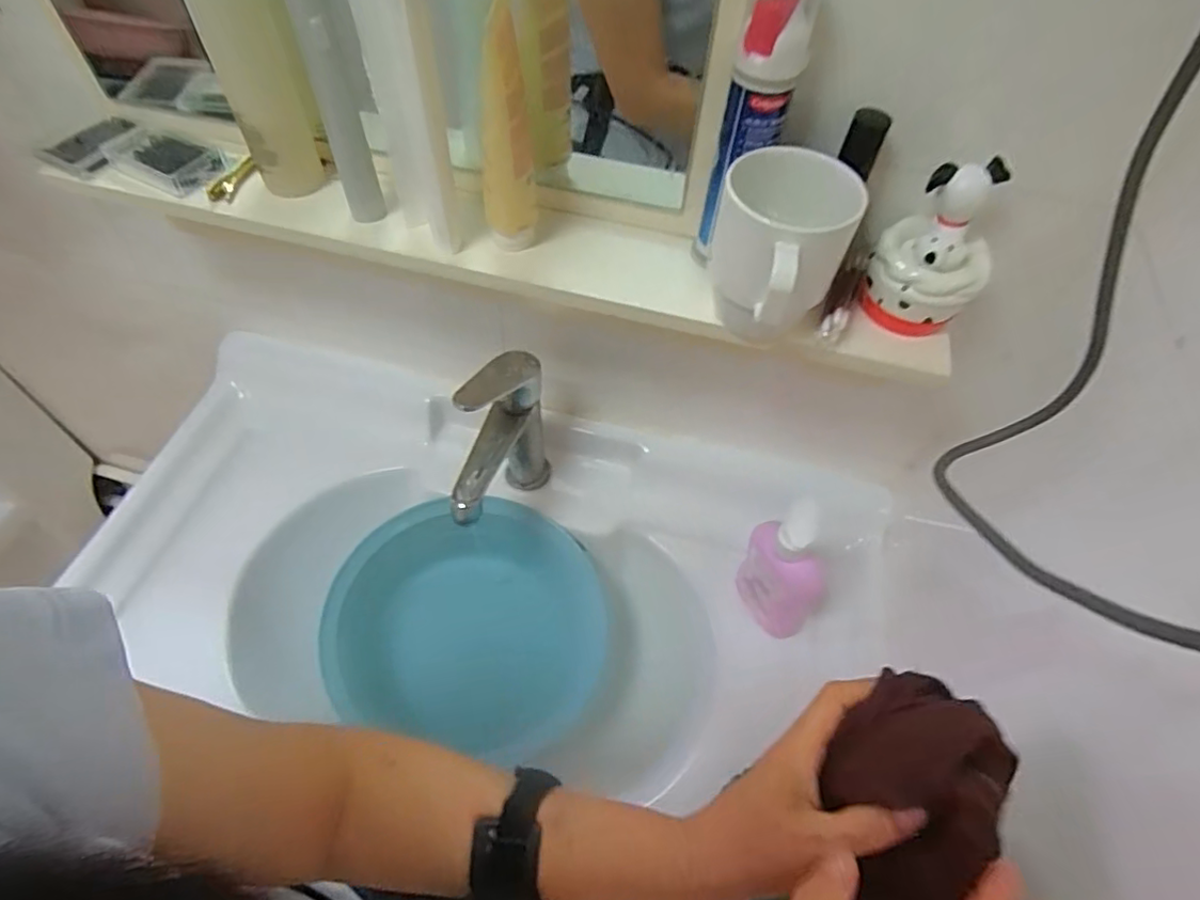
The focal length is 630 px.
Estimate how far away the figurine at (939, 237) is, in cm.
41.3
